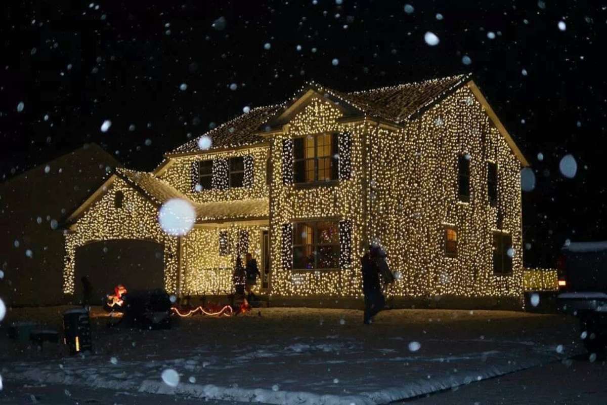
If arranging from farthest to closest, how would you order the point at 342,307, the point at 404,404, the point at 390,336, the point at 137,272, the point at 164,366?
the point at 137,272 → the point at 342,307 → the point at 390,336 → the point at 164,366 → the point at 404,404

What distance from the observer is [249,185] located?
29.2 metres

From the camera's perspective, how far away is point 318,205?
84.5 feet

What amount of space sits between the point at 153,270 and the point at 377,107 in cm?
1105

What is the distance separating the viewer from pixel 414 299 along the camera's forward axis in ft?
83.9

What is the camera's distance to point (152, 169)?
49.0 meters

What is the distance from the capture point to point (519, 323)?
17.9m

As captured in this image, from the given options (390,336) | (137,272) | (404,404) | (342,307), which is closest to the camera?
(404,404)

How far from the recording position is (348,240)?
25.0 metres

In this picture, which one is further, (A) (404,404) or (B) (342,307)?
(B) (342,307)

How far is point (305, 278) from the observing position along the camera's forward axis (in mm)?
25766

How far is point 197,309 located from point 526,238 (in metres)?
30.4

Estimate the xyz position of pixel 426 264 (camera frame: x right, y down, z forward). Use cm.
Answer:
(399, 201, 2645)

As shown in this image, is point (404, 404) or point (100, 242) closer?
point (404, 404)

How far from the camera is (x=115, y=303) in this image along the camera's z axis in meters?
22.2

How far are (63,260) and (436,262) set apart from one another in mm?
15493

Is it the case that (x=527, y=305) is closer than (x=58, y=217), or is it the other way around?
(x=527, y=305)

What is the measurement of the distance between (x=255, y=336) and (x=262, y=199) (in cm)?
1360

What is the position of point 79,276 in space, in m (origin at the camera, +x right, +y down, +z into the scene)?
(-8.68, 2.87, 31.70)

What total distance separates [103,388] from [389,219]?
54.8 feet

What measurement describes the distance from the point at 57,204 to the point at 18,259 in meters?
3.02

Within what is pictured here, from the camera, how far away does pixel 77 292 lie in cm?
3173

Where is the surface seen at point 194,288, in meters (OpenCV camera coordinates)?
(-3.92, 3.08, 29.41)
